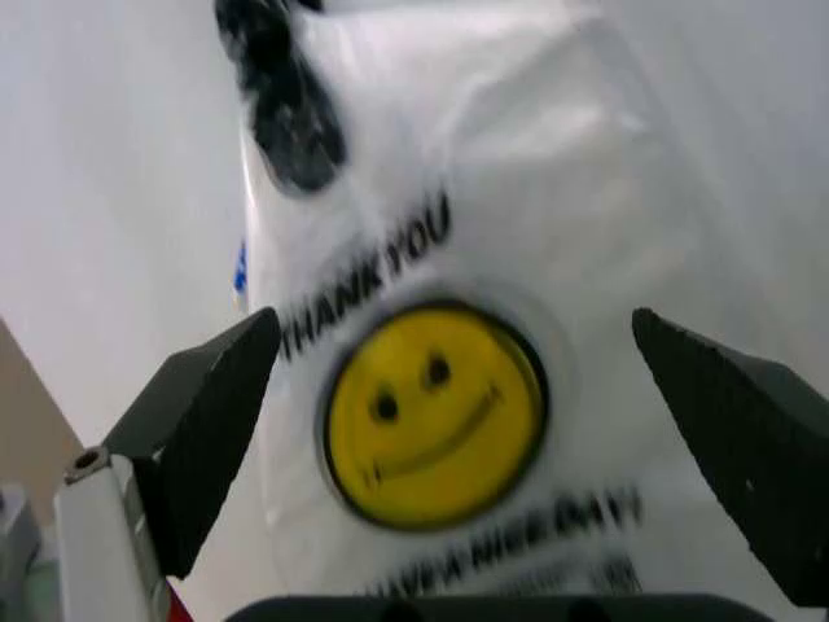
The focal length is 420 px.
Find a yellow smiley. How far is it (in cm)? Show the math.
Pixel: (435, 404)
Edges: (350, 506), (515, 331)
Apparent size = sqrt((515 - 350)^2 + (506 - 331)^2) = 241 px
Physical size: about 14.5 cm
Distance = focal length * physical size / apparent size = 420 * 14.5 / 241 = 25.3 cm
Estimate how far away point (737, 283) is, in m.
0.17
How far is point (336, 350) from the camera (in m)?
0.26
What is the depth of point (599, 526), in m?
0.22
